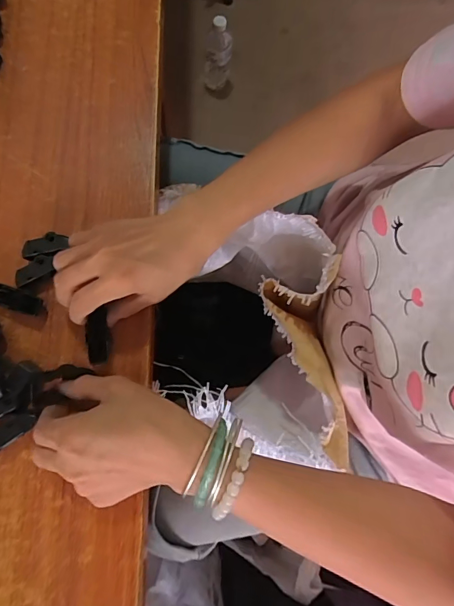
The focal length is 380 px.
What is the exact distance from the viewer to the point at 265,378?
50.9 cm

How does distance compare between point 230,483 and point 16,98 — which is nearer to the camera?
point 230,483

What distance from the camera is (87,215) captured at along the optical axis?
1.128 feet

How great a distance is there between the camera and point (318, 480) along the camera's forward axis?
0.981 feet

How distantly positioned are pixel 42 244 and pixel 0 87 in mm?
185

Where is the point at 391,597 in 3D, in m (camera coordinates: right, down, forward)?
(0.094, 0.170, 0.275)

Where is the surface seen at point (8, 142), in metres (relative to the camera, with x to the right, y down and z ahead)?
(-0.216, -0.157, 0.337)

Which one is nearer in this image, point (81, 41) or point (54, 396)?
point (54, 396)

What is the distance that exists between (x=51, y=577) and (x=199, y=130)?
112.3 cm

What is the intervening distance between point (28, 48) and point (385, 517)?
506 millimetres

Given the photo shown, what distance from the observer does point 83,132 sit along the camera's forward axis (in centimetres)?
34.6

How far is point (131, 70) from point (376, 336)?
1.102 feet

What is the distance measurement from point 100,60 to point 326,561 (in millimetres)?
454

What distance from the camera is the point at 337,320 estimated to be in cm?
36.2

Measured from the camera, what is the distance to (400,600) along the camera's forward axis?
27.4 centimetres

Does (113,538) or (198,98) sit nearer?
(113,538)

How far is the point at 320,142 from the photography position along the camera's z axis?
0.291m

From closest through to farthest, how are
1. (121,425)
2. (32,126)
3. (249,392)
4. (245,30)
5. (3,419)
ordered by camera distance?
(121,425) < (3,419) < (32,126) < (249,392) < (245,30)

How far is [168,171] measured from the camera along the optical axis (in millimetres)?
478

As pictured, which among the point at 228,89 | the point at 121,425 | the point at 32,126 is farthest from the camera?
the point at 228,89

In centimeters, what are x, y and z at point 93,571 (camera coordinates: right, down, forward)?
(-10.3, 19.7, 31.7)

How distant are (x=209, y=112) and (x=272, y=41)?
41.7 cm

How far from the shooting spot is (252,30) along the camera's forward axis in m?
1.165
